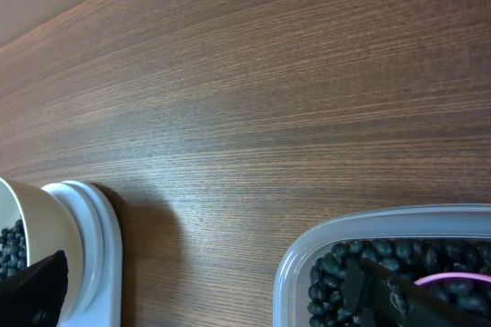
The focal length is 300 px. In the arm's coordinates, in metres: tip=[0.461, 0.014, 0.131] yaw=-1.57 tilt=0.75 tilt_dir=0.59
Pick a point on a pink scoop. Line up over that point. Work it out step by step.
Pink scoop: pixel (433, 278)
Spot straight below the gripper: (300, 239)
Error right in the image ≈ 0.074 m
Error up in the image ≈ -0.013 m
Image right, in the arm's axes = (cos(yaw), sin(yaw)) = (cos(-1.57), sin(-1.57)) = (0.001, -1.000)
Image up, in the arm's axes = (-sin(yaw), cos(yaw)) = (1.000, 0.001)
Move = error right × image right + error up × image up = 0.074 × (0.001, -1.000) + (-0.013) × (1.000, 0.001) = (-0.013, -0.074) m
Target = tip + move = (0.461, 0.014) + (-0.013, -0.074) = (0.448, -0.060) m
Length of the move = √((-0.013)² + (-0.074)²) = 0.075 m
Lined up before moving (within 0.02 m)? 0.075 ≥ 0.02, so no
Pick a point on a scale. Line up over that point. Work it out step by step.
Scale: pixel (85, 201)
Spot straight below the gripper: (300, 239)
Error right in the image ≈ -0.200 m
Error up in the image ≈ 0.030 m
Image right, in the arm's axes = (cos(yaw), sin(yaw)) = (cos(-1.57), sin(-1.57)) = (0.001, -1.000)
Image up, in the arm's axes = (-sin(yaw), cos(yaw)) = (1.000, 0.001)
Move = error right × image right + error up × image up = -0.200 × (0.001, -1.000) + 0.030 × (1.000, 0.001) = (0.030, 0.200) m
Target = tip + move = (0.461, 0.014) + (0.030, 0.200) = (0.491, 0.214) m
Length of the move = √(0.030² + 0.200²) = 0.202 m
Lined up before moving (within 0.02 m)? 0.202 ≥ 0.02, so no
